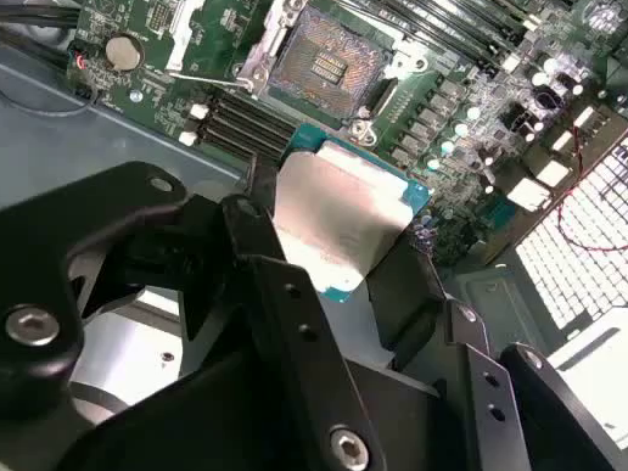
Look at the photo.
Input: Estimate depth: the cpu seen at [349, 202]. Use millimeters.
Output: 145 millimeters.
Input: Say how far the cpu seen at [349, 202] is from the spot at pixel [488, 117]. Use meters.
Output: 0.207 meters.
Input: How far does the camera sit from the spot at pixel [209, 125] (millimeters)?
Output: 311 millimeters.
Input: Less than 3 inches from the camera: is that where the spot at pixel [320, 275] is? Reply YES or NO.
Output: NO.
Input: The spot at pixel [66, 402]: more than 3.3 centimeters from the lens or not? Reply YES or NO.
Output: YES.
